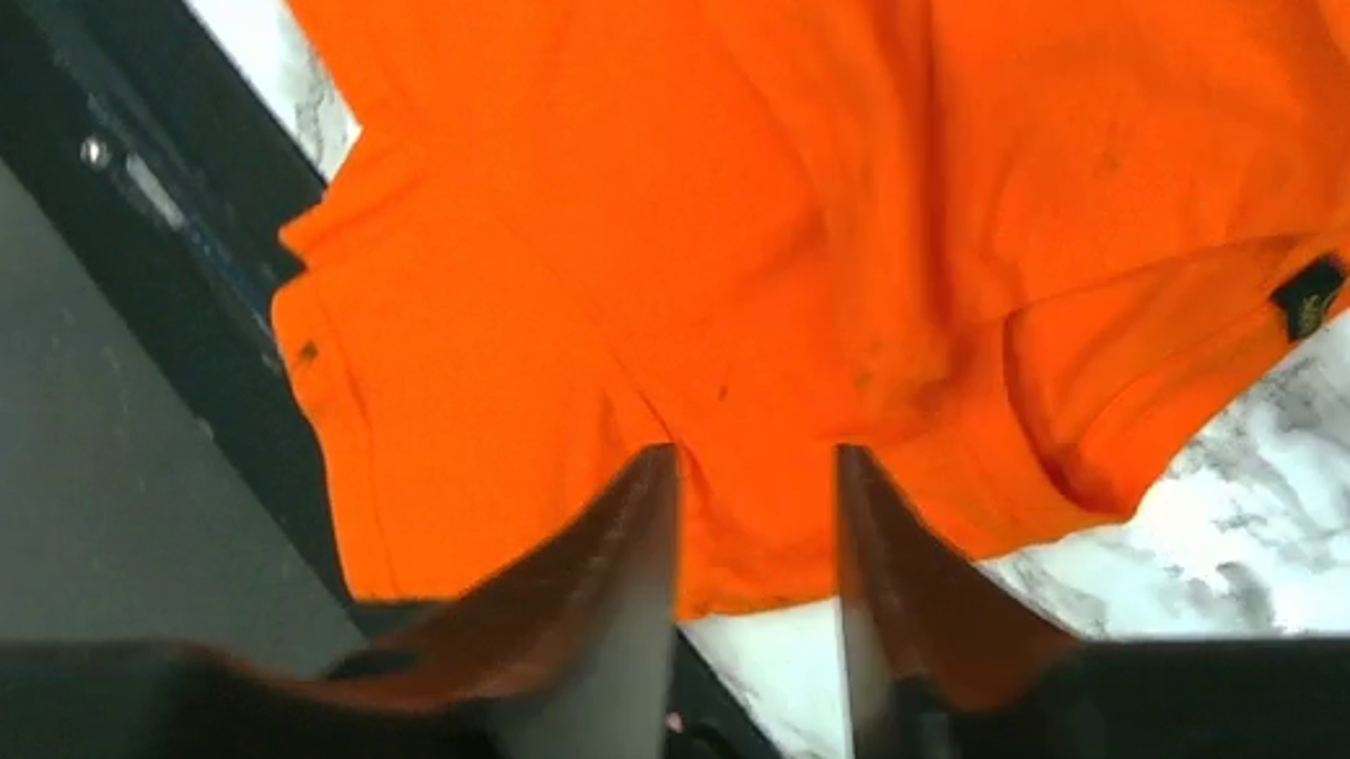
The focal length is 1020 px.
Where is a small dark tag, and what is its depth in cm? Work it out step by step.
Location: (1304, 296)
Edges: (1286, 317), (1346, 272)
Span in the image = √((1346 - 1286)² + (317 - 272)²) = 75 px
Real span ≈ 1.6 cm
Distance = focal length · real span / span in the image = 1020 · 1.6 / 75 = 21.8 cm
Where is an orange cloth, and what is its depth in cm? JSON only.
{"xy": [897, 81], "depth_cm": 26.8}
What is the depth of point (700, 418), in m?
0.327
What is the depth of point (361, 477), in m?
0.378
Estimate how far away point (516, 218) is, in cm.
33.7
